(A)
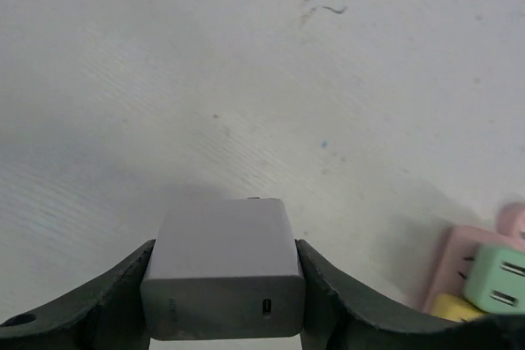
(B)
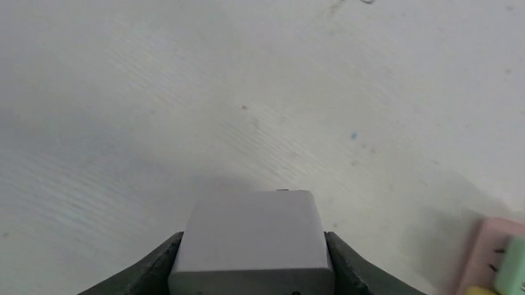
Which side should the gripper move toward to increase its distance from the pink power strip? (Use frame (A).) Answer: left
